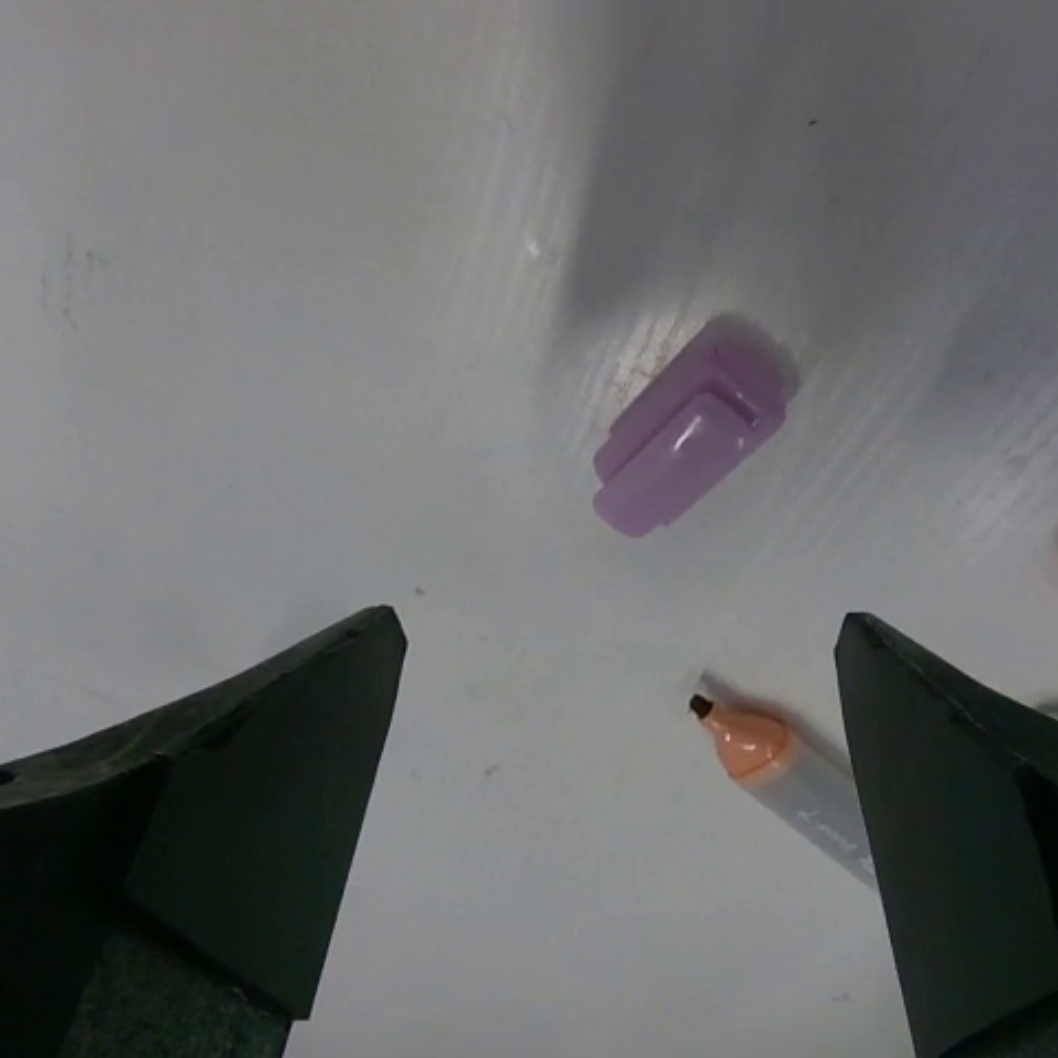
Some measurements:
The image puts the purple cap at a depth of seventeen centimetres.
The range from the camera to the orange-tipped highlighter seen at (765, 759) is twenty-three centimetres.
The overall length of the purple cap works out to five centimetres.
